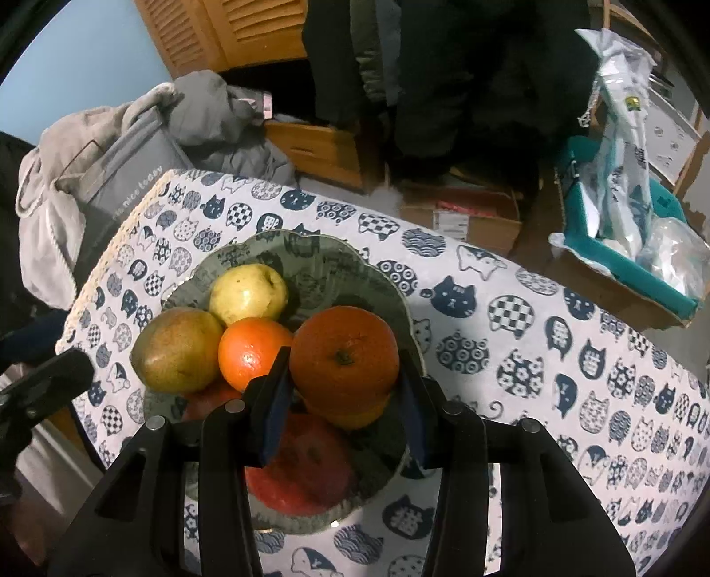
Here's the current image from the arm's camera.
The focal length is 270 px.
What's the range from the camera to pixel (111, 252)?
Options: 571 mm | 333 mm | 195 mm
333 mm
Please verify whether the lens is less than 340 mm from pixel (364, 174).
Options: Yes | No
No
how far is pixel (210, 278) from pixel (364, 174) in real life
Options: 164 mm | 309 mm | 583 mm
583 mm
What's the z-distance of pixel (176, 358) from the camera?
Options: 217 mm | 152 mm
152 mm
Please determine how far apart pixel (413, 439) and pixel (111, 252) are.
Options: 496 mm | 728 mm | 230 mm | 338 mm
496 mm
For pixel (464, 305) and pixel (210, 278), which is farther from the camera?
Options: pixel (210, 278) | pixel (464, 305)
pixel (210, 278)
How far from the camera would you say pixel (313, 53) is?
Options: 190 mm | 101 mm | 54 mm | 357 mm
357 mm
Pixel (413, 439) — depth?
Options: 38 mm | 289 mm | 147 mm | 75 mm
75 mm
